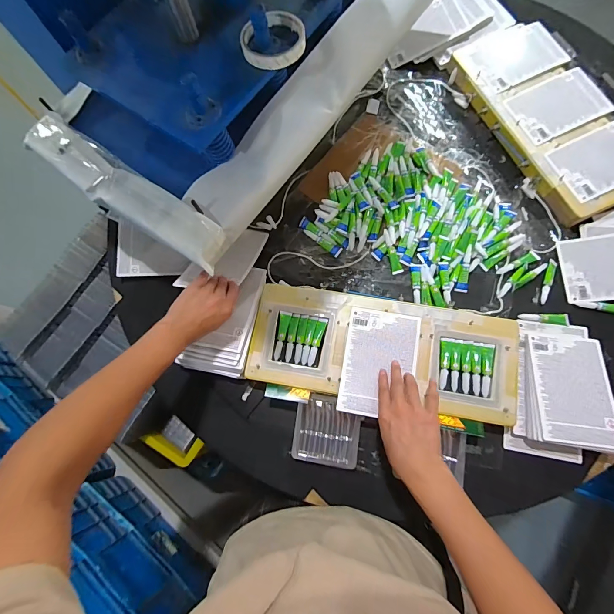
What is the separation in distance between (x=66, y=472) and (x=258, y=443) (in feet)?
1.023

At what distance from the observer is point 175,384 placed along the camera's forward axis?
23.00 inches

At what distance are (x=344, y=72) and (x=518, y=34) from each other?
1.492ft

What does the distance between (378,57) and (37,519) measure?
74.3 centimetres

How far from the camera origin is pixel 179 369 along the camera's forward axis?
0.584 meters

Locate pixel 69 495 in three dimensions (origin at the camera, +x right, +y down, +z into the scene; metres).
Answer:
(-0.218, 0.173, 0.306)

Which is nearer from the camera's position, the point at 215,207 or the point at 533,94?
the point at 215,207

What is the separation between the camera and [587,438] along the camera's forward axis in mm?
498

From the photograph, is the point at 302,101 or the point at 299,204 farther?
the point at 299,204

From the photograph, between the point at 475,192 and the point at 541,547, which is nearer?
the point at 475,192

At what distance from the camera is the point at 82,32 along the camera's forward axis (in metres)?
0.475

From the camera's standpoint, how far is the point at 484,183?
2.111ft

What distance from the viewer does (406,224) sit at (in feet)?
2.002

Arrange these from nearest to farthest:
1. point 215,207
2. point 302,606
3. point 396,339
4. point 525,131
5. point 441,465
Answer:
point 302,606
point 441,465
point 215,207
point 396,339
point 525,131

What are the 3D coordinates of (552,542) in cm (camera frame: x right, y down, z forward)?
(83.9, 80.5, 113.9)

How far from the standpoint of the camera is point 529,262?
59.6 centimetres

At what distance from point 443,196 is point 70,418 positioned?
25.51 inches

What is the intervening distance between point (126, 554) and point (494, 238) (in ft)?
2.722

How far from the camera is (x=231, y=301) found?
0.511 metres

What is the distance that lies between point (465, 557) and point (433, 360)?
0.260 metres

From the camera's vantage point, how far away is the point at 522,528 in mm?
1192

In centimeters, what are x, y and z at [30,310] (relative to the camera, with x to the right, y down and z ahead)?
(-65.6, 0.9, 79.1)

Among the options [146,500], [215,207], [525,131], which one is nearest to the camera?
[215,207]
